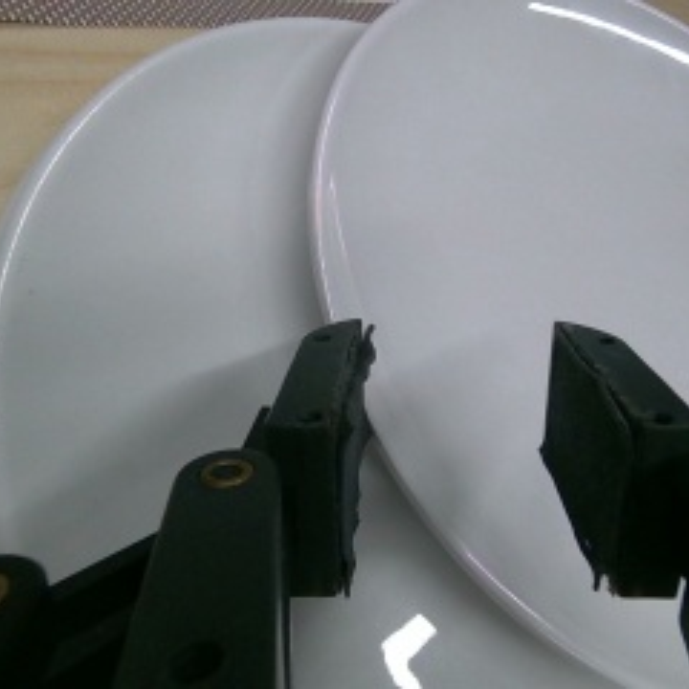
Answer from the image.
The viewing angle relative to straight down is 36 deg.
